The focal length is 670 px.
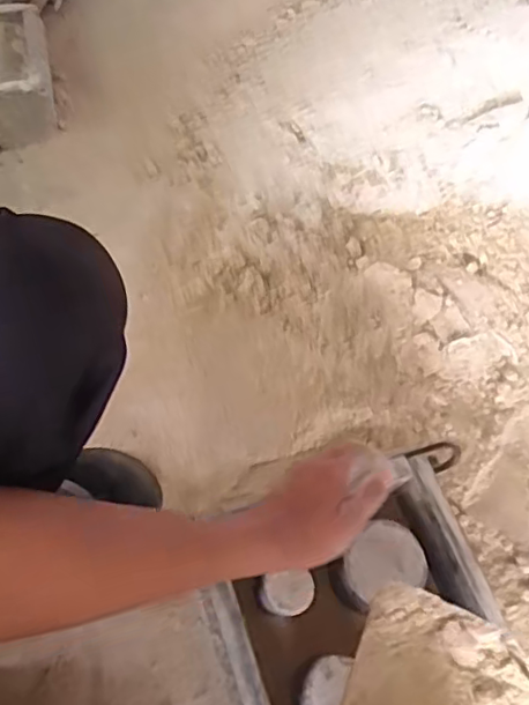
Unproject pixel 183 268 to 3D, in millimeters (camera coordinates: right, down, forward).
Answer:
(-105, -108, 843)

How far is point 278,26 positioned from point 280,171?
0.37 m

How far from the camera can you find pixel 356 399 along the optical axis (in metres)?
0.81

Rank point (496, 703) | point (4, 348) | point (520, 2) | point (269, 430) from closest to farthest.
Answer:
point (4, 348)
point (496, 703)
point (269, 430)
point (520, 2)

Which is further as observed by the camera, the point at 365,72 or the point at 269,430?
the point at 365,72

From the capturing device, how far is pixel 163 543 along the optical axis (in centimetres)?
41.8

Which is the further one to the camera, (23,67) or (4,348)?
(23,67)

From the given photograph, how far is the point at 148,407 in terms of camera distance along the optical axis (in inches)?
30.08

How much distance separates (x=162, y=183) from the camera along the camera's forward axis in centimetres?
92.1

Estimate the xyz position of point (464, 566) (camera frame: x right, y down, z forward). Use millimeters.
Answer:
(177, 189, 625)

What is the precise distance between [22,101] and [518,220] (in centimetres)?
66.0

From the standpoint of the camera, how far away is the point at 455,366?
32.37 inches

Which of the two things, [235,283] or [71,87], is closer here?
[235,283]

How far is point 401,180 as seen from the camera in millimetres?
852

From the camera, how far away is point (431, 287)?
82.2 centimetres

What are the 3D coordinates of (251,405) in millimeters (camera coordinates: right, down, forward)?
(-16, 60, 790)

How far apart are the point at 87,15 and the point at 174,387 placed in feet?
2.53

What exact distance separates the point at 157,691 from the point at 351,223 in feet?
1.93

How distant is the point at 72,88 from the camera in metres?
0.96

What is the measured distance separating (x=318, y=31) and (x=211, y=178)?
33.9 centimetres

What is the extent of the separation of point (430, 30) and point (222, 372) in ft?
1.70

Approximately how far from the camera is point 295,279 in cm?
85.6

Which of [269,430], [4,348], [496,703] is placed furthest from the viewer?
[269,430]
